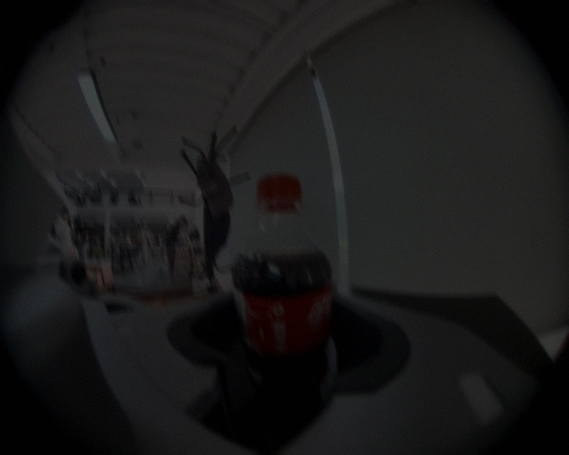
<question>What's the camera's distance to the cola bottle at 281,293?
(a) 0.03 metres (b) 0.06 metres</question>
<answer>(b)</answer>
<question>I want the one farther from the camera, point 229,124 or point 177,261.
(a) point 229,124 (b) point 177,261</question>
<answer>(b)</answer>
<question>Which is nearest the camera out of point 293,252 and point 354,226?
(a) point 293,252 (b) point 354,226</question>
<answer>(a)</answer>
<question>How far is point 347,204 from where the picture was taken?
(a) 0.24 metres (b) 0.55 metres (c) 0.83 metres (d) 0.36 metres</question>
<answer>(b)</answer>
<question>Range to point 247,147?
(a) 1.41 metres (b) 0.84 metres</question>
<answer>(a)</answer>
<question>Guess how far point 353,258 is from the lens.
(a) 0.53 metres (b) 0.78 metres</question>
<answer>(a)</answer>
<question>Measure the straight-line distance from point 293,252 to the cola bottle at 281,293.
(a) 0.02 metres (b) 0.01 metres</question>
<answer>(a)</answer>
